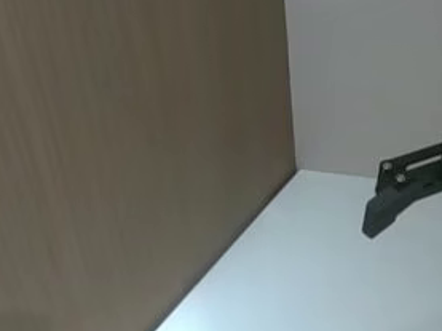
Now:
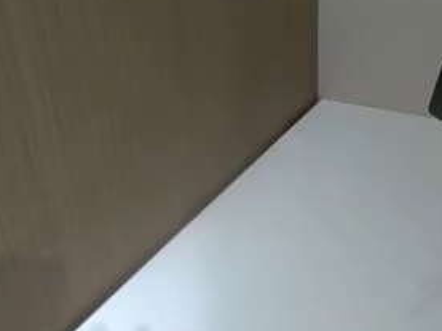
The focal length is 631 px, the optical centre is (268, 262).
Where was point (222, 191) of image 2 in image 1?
[217, 259]
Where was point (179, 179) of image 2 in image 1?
[181, 254]
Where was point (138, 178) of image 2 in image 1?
[147, 257]
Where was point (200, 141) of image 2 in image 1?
[197, 219]
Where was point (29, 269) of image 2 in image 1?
out of view
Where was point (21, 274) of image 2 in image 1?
out of view
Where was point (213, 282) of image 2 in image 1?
out of view
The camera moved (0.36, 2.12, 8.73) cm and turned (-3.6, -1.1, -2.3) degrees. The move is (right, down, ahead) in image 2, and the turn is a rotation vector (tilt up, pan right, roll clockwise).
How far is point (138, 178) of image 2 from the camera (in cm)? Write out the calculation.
Match in image 1: (147, 257)
Lens distortion: small
With the camera's turn undone = (147, 257) rotated by (3.6, 1.1, 2.3) degrees = (160, 213)
Disparity in y = 213 - 178 = 35 px
Pixels from centre = 213 - 262 = -49 px
Depth = (focal length × move down - pixels from centre × move ahead) / disparity = (631 × 2.12 - (-49) × 8.73) / 35 = (1337.72 - (-427.77)) / 35 = 1765.49 / 35 = 50.4 cm
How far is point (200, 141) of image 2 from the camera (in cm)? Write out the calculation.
Match in image 1: (197, 219)
Lens distortion: small
With the camera's turn undone = (197, 219) rotated by (3.6, 1.1, 2.3) degrees = (211, 176)
Disparity in y = 176 - 141 = 35 px
Pixels from centre = 176 - 262 = -86 px
Depth = (focal length × move down - pixels from centre × move ahead) / disparity = (631 × 2.12 - (-86) × 8.73) / 35 = (1337.72 - (-750.78)) / 35 = 2088.5 / 35 = 59.7 cm
